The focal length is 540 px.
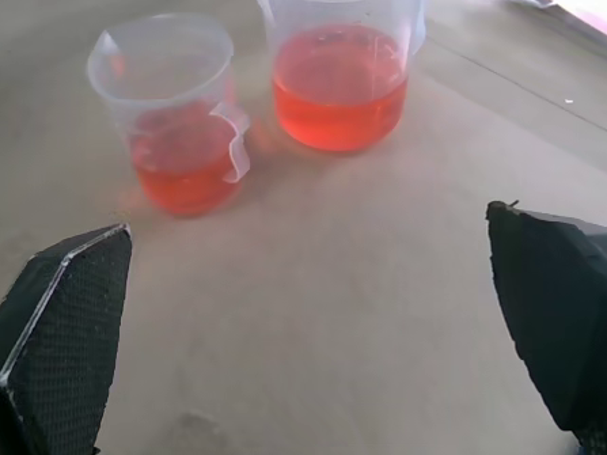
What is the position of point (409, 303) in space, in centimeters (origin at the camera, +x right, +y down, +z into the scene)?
(5.1, 3.7, 26.9)

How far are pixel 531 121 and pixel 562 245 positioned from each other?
0.293m

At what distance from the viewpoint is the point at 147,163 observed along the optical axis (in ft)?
0.896

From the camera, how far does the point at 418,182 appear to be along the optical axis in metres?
0.317

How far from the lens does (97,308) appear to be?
0.269ft

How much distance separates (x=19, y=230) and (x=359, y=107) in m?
0.213

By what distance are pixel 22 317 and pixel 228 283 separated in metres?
0.216

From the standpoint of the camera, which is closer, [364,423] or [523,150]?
[364,423]

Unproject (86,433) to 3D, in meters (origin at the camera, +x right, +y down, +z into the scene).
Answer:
(-0.031, 0.030, 0.074)

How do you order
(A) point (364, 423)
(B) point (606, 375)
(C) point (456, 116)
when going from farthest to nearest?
1. (C) point (456, 116)
2. (A) point (364, 423)
3. (B) point (606, 375)

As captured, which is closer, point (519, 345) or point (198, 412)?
point (519, 345)

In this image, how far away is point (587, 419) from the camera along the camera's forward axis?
0.076 metres

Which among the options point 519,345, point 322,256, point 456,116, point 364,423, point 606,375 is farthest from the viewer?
point 456,116

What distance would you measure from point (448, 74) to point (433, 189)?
0.106 metres

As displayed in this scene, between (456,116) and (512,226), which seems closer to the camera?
(512,226)

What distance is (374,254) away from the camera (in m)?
0.288

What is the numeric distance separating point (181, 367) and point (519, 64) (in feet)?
0.989

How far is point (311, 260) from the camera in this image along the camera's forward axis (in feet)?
0.938

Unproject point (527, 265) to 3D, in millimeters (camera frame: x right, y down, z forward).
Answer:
(36, 6, 90)

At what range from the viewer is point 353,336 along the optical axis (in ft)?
0.850

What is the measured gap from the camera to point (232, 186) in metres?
0.307

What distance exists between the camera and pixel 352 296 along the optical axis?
27.2cm

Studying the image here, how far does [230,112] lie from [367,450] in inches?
6.82
